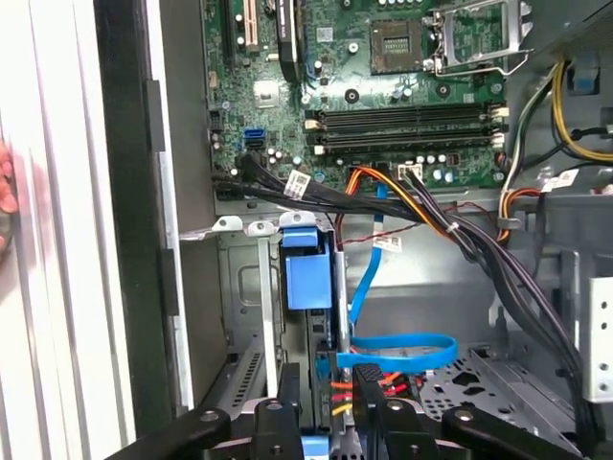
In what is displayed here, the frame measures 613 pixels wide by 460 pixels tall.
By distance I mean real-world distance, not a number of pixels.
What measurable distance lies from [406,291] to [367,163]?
12.2 cm

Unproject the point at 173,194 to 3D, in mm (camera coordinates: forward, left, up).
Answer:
(175, 60, 19)

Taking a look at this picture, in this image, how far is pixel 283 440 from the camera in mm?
95

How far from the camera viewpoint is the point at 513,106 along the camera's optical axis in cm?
31.9

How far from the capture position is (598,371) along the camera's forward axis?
0.179 metres

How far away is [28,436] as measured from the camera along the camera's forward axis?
370mm

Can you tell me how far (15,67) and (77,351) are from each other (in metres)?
0.269

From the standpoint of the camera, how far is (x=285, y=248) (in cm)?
18.5

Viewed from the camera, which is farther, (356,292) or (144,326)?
(356,292)

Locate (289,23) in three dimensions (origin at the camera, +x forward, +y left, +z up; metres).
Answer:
(0.245, 0.009, 0.137)

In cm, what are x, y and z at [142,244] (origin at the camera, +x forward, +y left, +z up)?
(17.0, 7.3, -0.5)

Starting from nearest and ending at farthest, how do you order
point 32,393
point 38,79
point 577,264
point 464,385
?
point 577,264 < point 464,385 < point 38,79 < point 32,393

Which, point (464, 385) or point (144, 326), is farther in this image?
point (464, 385)

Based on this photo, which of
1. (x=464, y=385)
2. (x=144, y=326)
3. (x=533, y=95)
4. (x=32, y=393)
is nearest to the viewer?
(x=144, y=326)

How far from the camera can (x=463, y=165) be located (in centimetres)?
31.5

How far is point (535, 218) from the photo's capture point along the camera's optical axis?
10.26 inches

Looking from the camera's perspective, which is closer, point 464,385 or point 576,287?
point 576,287

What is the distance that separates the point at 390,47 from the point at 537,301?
0.729ft

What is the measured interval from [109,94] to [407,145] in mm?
215

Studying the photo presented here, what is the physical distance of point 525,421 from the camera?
0.236 m

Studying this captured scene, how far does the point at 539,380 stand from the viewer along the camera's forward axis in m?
0.285

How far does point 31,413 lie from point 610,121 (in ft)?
1.947

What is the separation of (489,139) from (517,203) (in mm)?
54
